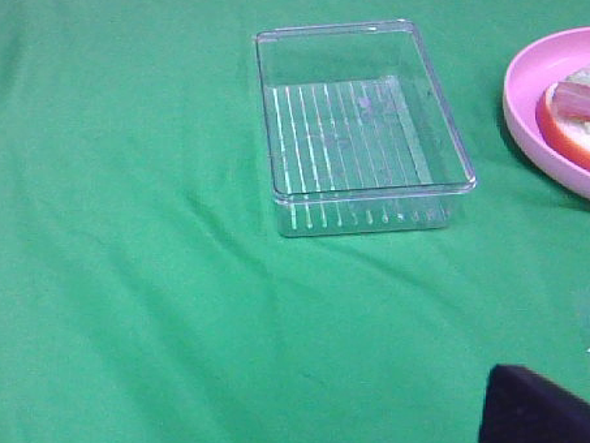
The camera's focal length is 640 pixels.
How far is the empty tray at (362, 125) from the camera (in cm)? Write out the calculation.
Physical size ≈ 14.0 cm
Opposite edges: (267, 139), (449, 117)
Size in the image = √((449 - 267)² + (139 - 117)²) = 183 px
Distance = focal length × physical size / size in the image = 640 × 14.0 / 183 = 49.0 cm
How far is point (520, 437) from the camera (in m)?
0.108
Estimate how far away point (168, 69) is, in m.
0.586
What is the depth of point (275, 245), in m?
0.452
